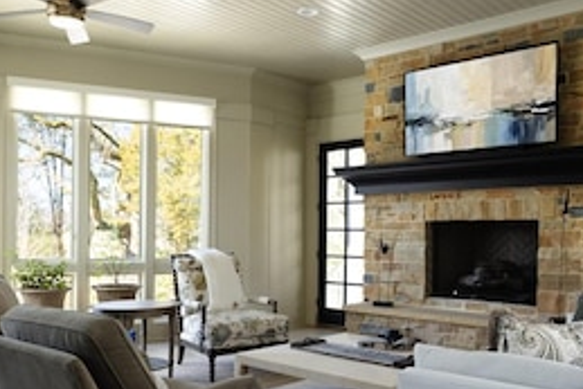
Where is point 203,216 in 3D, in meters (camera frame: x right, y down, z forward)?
(-1.00, 0.28, 7.08)

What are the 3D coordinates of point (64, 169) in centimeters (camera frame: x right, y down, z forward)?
(-231, -23, 634)

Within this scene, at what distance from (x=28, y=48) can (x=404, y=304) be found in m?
4.35

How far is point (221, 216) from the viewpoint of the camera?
7.08 metres

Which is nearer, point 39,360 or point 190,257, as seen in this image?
point 39,360

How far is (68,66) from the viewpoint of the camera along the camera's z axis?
630 cm

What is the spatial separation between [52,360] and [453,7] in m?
4.34

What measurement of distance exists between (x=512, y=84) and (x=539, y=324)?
329 centimetres

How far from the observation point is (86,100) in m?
6.44

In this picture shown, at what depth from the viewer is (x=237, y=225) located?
282 inches

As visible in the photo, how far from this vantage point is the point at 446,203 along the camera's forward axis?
5.60 metres

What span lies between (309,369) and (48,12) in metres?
3.01

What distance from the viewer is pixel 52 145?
630cm

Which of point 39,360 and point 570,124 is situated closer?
point 39,360

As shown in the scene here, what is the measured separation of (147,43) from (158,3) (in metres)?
1.21

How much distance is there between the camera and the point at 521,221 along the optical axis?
5.49 meters

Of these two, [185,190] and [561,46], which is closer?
[561,46]

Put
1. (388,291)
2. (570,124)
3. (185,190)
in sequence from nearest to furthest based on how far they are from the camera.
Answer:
(570,124) → (388,291) → (185,190)

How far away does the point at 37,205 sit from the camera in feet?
20.2

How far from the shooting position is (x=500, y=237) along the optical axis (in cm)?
576

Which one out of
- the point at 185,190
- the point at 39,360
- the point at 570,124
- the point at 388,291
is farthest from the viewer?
the point at 185,190

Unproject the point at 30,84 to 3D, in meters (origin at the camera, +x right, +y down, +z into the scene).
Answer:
(-2.53, -1.04, 6.11)

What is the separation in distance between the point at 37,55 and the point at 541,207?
4.86 m
